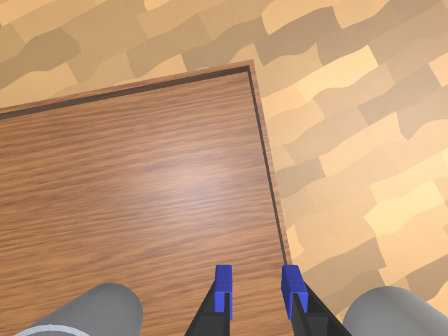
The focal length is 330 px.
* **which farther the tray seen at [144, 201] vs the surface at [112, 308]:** the tray seen at [144, 201]
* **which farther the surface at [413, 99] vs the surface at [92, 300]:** the surface at [413, 99]
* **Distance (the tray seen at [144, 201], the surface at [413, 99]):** 21 centimeters
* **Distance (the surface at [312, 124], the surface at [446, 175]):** 11 centimeters
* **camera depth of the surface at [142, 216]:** 24 centimeters
